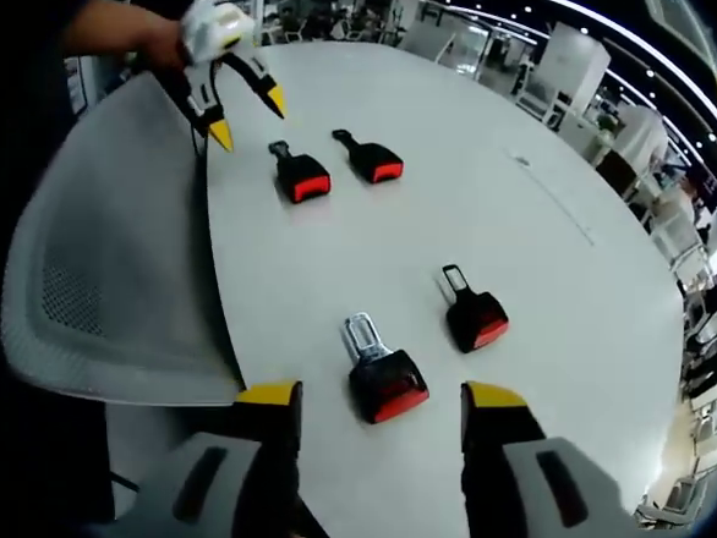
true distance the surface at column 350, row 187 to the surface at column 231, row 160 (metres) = 0.192
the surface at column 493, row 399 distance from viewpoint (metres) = 0.077
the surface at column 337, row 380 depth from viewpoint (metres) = 0.189
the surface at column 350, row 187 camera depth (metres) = 0.316
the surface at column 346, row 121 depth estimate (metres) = 0.428
